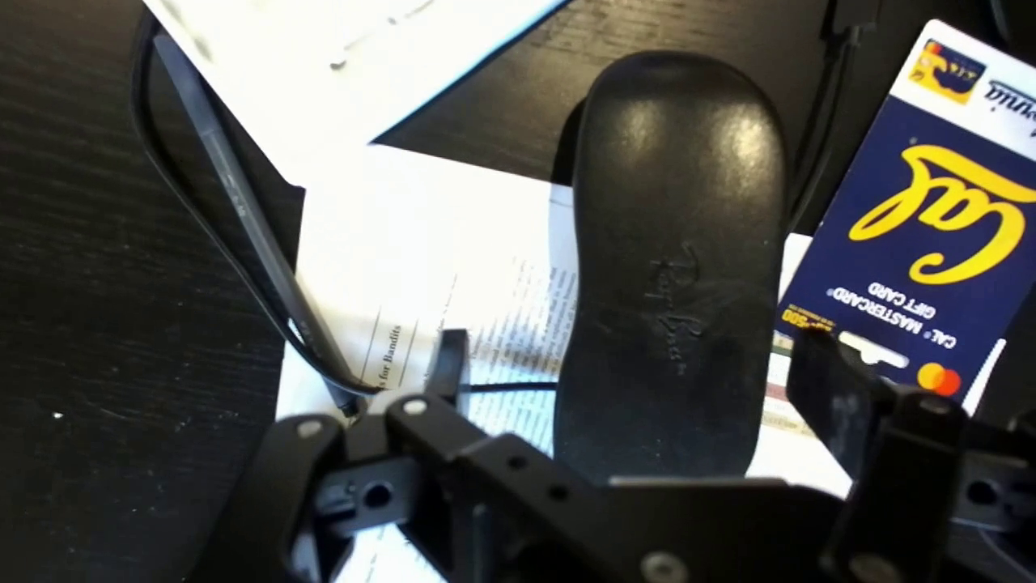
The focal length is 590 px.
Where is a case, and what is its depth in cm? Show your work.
Location: (672, 267)
Edges: (577, 262), (777, 277)
Apparent size = sqrt((777 - 577)^2 + (277 - 262)^2) = 201 px
Real size: about 6.4 cm
Distance from the camera = focal length * real size / apparent size = 590 * 6.4 / 201 = 18.8 cm
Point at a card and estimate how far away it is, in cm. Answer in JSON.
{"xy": [931, 210], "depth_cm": 23.8}
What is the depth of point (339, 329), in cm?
24.3
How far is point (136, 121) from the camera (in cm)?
22.3
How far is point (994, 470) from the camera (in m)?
0.110
